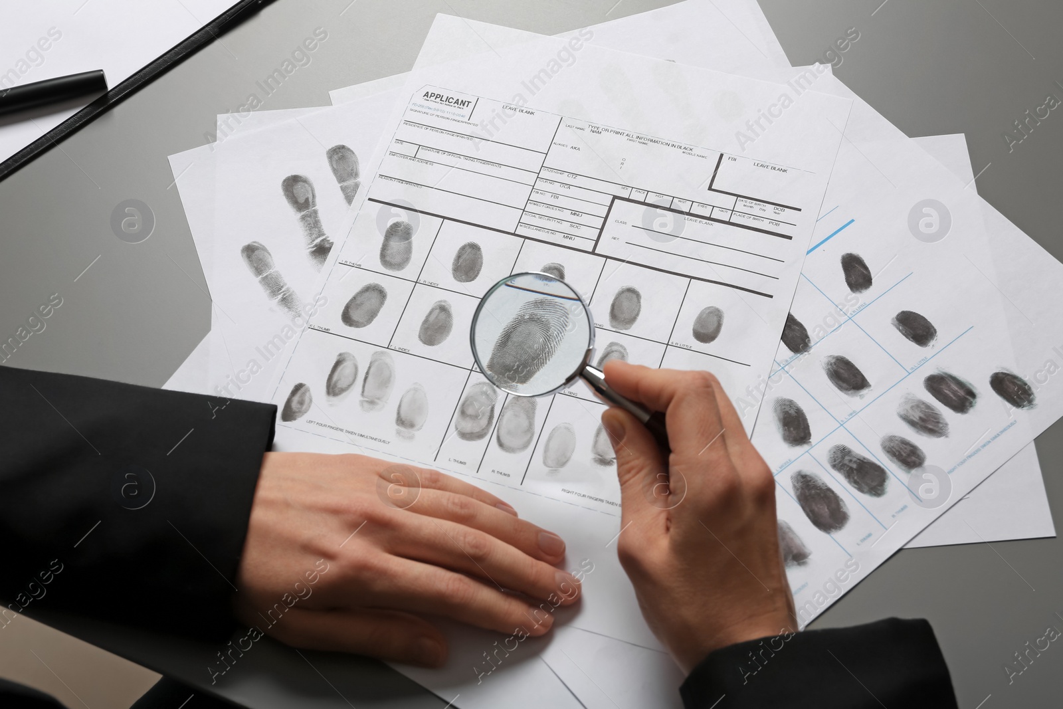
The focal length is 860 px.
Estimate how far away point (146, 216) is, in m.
0.47
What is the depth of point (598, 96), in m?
0.48
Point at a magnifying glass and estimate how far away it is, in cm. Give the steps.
Position in the image: (543, 343)
Opposite edges: (482, 299), (667, 437)
Size in the image = sqrt((667 - 482)^2 + (437 - 299)^2) = 231 px
Physical size ≈ 10.3 cm
Depth = focal length * physical size / size in the image = 860 * 10.3 / 231 = 38.3 cm
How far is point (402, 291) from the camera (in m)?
0.45
